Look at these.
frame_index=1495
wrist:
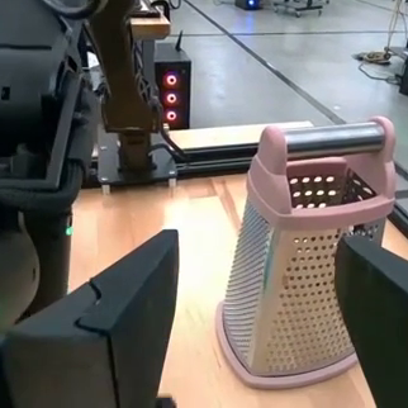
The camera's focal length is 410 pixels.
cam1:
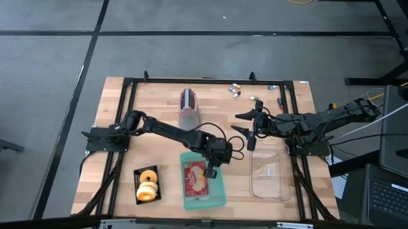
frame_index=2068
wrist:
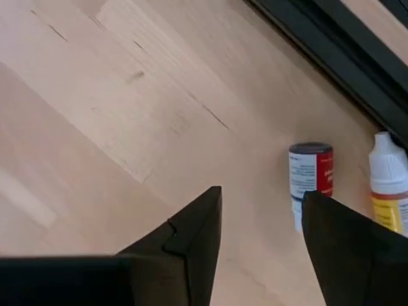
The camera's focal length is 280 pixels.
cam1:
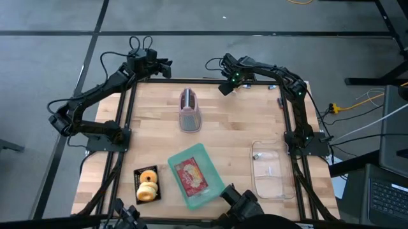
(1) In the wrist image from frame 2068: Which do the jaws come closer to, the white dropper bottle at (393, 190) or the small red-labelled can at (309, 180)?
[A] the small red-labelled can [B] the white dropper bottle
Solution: A
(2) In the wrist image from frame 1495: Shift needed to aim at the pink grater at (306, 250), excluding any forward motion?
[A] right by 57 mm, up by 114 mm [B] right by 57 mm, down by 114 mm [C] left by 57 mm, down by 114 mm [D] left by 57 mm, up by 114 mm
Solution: B
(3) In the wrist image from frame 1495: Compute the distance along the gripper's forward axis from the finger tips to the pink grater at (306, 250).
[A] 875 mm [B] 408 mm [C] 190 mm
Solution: C
